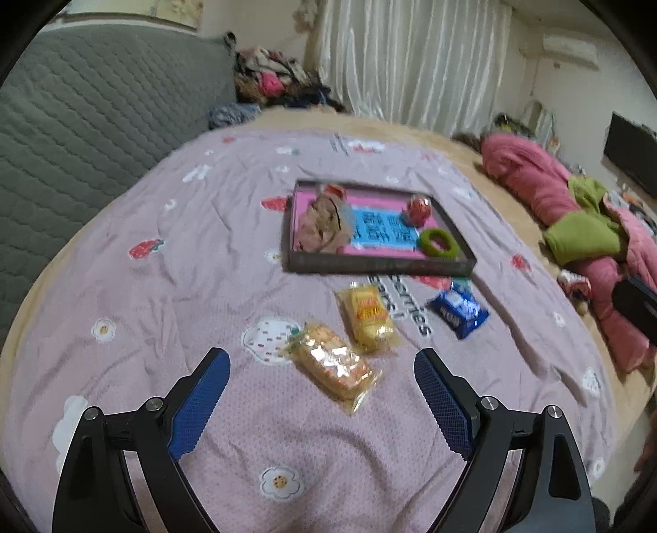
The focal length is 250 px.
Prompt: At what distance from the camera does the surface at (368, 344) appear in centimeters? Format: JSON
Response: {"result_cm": 25.5}

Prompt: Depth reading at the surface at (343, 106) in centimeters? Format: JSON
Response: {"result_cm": 185.4}

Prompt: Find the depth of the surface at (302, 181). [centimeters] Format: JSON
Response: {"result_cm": 48.8}

